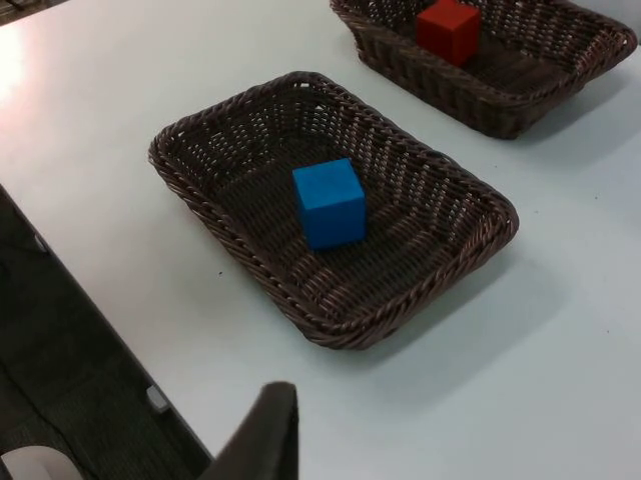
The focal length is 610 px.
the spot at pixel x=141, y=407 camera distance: 1277 mm
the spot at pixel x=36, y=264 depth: 1569 mm
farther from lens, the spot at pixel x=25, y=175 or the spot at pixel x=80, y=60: the spot at pixel x=80, y=60
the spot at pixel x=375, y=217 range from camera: 535 mm
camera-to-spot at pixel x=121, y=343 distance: 478 mm
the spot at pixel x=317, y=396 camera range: 432 mm
